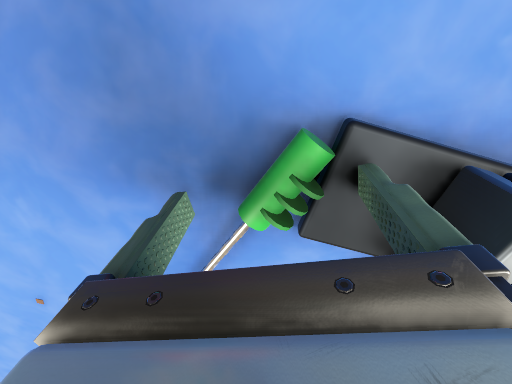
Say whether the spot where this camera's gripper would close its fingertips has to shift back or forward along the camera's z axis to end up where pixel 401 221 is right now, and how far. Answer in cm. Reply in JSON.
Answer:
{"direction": "back", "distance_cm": 6.3}

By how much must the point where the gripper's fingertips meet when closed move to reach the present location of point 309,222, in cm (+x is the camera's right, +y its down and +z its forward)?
(3.0, 2.2, 1.3)

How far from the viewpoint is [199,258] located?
8.37 inches

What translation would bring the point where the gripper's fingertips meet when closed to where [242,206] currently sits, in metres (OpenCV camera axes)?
(-0.018, 0.010, 0.008)

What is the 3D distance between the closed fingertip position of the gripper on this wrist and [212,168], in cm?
4.6

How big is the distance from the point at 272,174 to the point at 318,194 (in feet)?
0.100

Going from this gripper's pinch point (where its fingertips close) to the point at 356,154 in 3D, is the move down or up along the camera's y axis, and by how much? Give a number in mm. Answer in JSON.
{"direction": "up", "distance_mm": 22}

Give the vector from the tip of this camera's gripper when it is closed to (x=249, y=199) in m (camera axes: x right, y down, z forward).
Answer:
(-0.013, 0.005, 0.004)

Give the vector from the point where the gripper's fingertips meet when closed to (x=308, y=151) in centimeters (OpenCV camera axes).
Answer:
(2.1, -2.3, -2.3)

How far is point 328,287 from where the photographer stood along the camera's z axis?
56 millimetres

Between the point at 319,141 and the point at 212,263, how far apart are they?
12.8cm

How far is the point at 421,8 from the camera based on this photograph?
0.379ft

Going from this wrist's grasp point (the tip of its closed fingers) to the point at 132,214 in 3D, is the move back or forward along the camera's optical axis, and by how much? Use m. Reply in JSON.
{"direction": "forward", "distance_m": 0.042}

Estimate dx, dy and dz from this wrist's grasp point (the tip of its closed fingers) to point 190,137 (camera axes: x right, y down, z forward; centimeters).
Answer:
(-5.3, -3.7, 0.5)

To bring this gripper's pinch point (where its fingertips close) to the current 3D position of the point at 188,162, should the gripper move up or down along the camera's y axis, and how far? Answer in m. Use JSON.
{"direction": "up", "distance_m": 0.021}

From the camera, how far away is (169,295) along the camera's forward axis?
0.064 m

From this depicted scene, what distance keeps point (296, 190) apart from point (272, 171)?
19 mm

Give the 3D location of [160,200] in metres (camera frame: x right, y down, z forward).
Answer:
(-0.076, 0.007, 0.185)

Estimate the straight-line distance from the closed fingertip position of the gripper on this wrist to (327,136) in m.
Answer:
0.052

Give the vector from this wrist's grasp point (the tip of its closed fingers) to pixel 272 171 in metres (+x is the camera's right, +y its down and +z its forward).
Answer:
(0.002, -0.013, -0.008)
